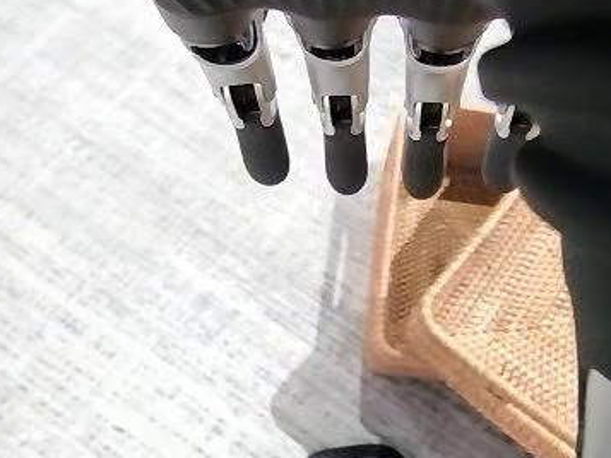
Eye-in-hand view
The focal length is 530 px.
Relative to the camera, the spot at 94,342 sits at a depth of 595 mm.
By my estimate, the spot at 295,231 is 637 mm from the camera.
Comparing the spot at 534,173 with the spot at 98,416, the nearer to the camera is the spot at 534,173.
The photo places the spot at 81,94 at a depth of 716 mm.
The photo places the spot at 62,433 at a depth of 559 mm.
The scene depth at the spot at 28,236 is 646 mm.
